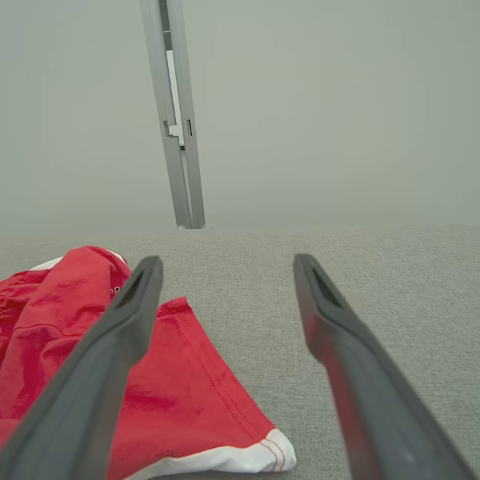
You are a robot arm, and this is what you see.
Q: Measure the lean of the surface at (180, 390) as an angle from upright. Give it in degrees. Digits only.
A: 69
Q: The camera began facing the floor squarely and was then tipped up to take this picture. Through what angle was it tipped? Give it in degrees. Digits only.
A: 63
